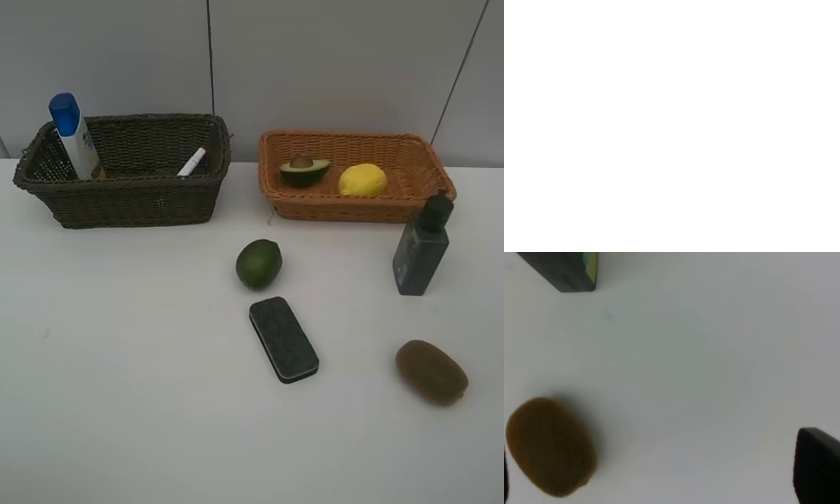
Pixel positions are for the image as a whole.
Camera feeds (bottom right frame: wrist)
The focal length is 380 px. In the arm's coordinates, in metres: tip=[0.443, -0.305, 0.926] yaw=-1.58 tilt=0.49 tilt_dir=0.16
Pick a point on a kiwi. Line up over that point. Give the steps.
Kiwi: pixel (552, 447)
Where the gripper would land: (662, 411)
Error right in the image ≈ -0.086 m
Error up in the image ≈ -0.025 m
Image right, in the arm's axes = (cos(yaw), sin(yaw)) = (cos(-1.58), sin(-1.58)) = (-0.009, -1.000)
Image up, in the arm's axes = (-sin(yaw), cos(yaw)) = (1.000, -0.009)
Move = error right × image right + error up × image up = -0.086 × (-0.009, -1.000) + (-0.025) × (1.000, -0.009) = (-0.024, 0.086) m
Goal = tip + move = (0.443, -0.305) + (-0.024, 0.086) = (0.419, -0.219) m
Distance to move = √((-0.024)² + 0.086²) = 0.089 m
Lined up already (within 0.02 m)? 0.089 ≥ 0.02, so no
